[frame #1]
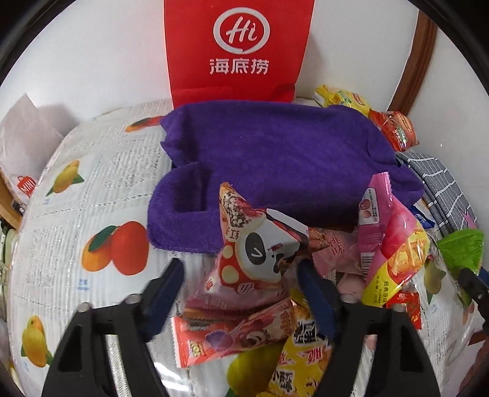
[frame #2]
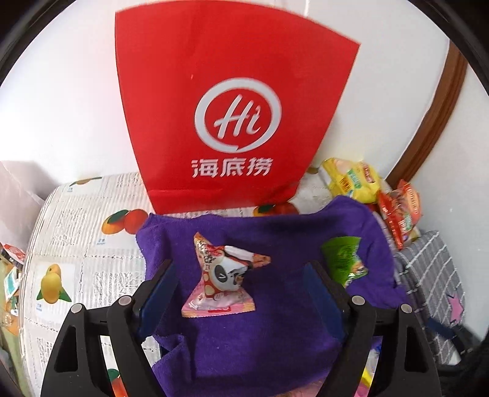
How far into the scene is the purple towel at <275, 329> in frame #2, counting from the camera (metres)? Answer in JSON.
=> {"answer_m": 0.184}
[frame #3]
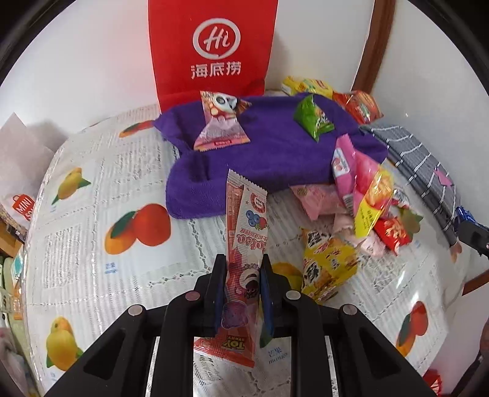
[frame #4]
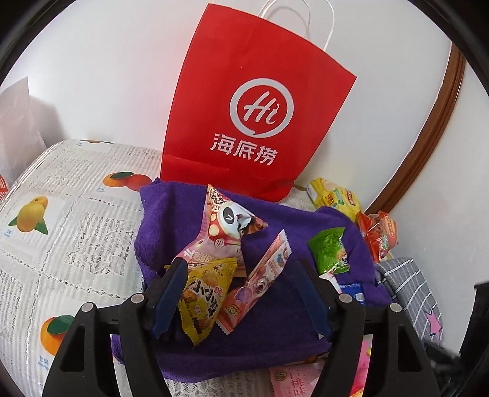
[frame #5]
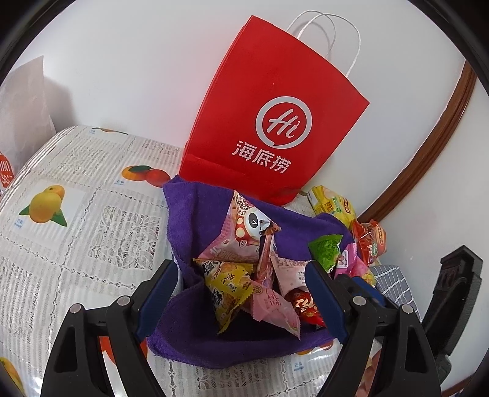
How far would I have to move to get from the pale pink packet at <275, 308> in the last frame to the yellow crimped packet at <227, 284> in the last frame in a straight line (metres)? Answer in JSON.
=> {"answer_m": 0.050}
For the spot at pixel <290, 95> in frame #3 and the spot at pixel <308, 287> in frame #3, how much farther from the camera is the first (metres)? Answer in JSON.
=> {"answer_m": 0.292}
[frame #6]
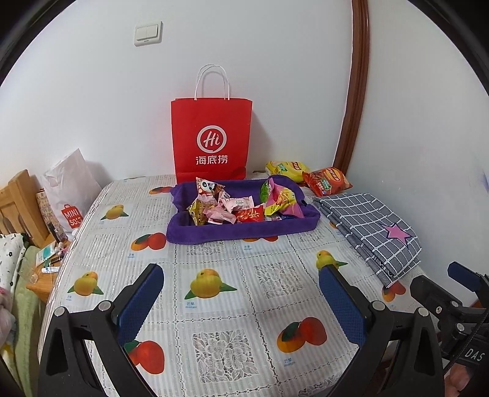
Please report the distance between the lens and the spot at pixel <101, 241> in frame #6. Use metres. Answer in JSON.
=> {"answer_m": 0.348}
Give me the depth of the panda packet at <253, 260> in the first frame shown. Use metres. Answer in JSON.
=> {"answer_m": 0.093}
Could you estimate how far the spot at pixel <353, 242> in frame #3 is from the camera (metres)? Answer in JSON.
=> {"answer_m": 0.168}
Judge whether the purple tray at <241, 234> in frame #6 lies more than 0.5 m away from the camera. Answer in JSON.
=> {"answer": false}
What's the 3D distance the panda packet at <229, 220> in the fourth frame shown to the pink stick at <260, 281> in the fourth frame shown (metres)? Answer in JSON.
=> {"answer_m": 0.067}
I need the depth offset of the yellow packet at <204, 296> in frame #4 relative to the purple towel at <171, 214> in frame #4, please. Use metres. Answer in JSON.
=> {"answer_m": -0.087}
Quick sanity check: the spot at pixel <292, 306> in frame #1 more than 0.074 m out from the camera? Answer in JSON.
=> {"answer": true}
